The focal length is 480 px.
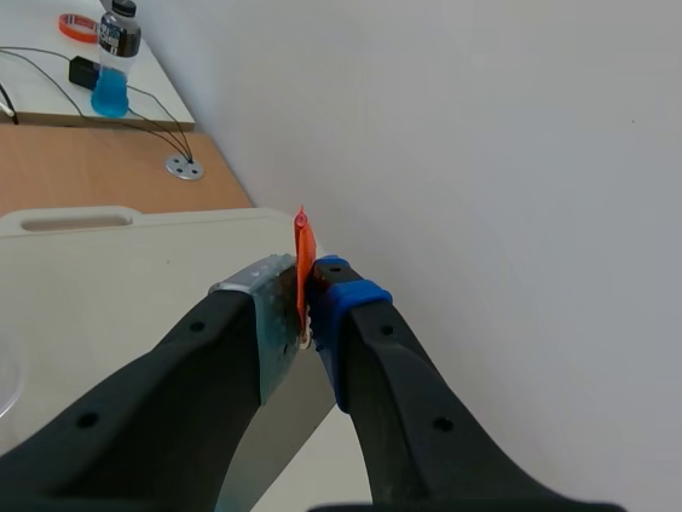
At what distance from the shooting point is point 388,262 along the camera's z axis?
28.38 inches

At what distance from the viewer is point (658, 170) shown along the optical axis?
0.44 m

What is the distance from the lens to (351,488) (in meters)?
0.42

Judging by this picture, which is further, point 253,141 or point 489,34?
point 253,141

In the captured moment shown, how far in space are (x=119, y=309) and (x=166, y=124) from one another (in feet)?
2.29

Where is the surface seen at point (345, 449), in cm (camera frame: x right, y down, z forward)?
(0.4, 18.1, 44.0)

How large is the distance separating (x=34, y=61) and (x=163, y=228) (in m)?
0.71

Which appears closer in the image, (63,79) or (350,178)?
(350,178)

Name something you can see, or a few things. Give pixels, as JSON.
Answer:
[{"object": "orange handle", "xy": [304, 248]}]

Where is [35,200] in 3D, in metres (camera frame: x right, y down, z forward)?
(-0.487, -0.089, 0.758)

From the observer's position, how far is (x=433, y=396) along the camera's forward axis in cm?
7.0

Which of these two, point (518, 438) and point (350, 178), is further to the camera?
point (350, 178)

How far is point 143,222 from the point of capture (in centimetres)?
52.3

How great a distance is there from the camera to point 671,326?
45.2 centimetres

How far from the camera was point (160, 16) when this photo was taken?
1176 millimetres

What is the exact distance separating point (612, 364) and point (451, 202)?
26.9 centimetres

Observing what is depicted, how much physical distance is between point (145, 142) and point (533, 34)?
761 mm

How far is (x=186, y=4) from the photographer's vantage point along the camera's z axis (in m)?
1.07
